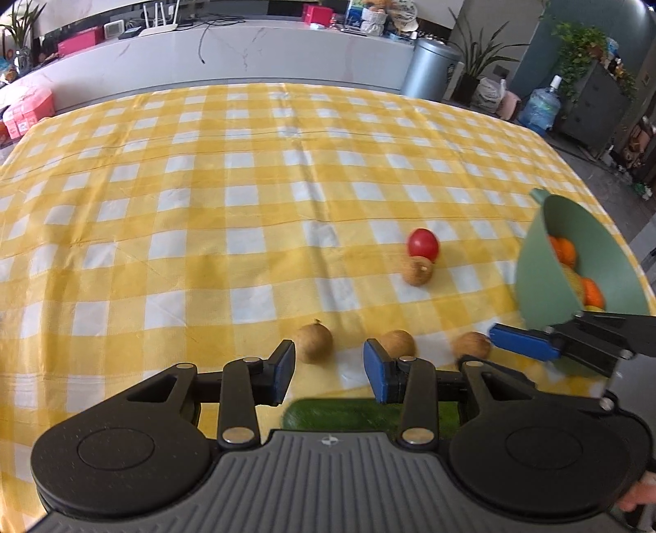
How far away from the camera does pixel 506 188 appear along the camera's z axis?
0.381 m

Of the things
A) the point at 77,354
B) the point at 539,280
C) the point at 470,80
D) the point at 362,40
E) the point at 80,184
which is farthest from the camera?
the point at 470,80

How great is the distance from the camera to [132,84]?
1.114m

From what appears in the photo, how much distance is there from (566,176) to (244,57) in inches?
59.00

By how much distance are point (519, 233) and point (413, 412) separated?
345mm

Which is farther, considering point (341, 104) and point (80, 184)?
point (341, 104)

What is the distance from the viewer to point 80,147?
0.271 m

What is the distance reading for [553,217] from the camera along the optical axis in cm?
26.0

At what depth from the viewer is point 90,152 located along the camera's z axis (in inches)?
10.56

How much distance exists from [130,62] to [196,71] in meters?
0.380

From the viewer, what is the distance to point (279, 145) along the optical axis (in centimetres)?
32.2

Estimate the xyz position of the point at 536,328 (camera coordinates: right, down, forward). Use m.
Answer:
(0.177, 0.047, 0.216)

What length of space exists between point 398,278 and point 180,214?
0.635 feet

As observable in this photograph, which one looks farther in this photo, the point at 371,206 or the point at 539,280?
the point at 371,206

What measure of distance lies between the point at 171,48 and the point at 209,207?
4.874ft

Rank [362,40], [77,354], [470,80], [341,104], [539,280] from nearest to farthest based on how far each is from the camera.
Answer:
[77,354] → [539,280] → [341,104] → [362,40] → [470,80]

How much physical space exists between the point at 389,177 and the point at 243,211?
0.547 ft

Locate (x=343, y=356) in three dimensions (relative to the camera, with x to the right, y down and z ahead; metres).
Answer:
(0.009, 0.055, 0.199)

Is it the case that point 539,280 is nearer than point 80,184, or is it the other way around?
point 539,280

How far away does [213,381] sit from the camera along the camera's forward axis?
8.8 cm

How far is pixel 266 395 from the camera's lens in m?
0.100

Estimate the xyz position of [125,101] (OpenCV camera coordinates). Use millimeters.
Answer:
(-322, -271, 345)

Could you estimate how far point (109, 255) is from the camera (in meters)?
0.203
